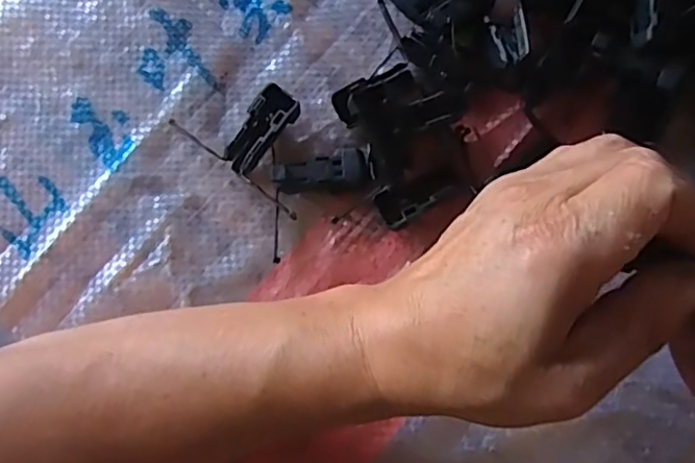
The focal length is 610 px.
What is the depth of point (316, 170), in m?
0.303
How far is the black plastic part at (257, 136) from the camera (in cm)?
30.6
